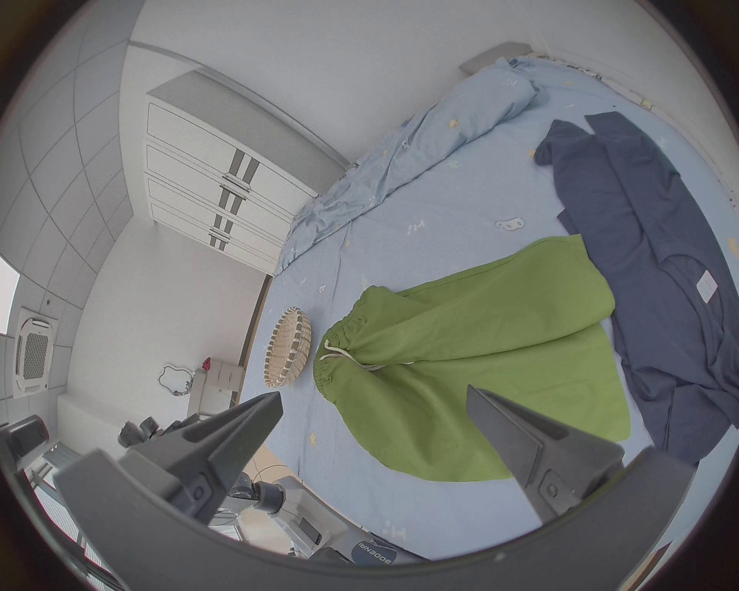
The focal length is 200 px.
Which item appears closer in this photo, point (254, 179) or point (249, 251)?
point (254, 179)

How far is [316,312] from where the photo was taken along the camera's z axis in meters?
0.675

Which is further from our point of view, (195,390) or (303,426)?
(195,390)

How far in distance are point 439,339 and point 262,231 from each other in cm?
191.9

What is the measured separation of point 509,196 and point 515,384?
0.333 meters

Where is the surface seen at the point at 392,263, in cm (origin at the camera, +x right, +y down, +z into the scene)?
(5.9, -8.1, 48.9)

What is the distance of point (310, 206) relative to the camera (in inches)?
47.98

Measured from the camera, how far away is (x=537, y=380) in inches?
7.43

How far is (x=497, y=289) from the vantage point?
23.7 cm

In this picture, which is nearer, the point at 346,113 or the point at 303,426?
the point at 303,426

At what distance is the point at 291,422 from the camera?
53.8 cm

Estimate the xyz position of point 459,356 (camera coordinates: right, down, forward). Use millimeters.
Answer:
(131, 86, 264)

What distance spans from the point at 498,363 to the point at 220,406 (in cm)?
349.4

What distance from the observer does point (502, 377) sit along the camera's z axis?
8.78 inches

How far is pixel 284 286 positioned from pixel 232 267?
7.062ft

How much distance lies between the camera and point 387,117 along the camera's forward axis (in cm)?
114.5

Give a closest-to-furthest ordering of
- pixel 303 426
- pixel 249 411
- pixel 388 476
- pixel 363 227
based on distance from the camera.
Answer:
pixel 249 411, pixel 388 476, pixel 303 426, pixel 363 227

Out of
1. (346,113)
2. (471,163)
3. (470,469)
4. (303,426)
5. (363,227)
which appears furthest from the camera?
(346,113)

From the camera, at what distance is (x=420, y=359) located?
0.309 m

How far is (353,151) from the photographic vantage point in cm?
143.0

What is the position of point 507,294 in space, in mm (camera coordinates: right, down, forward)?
(180, -3, 227)

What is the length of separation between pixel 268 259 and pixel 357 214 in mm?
1767

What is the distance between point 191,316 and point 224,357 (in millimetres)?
781
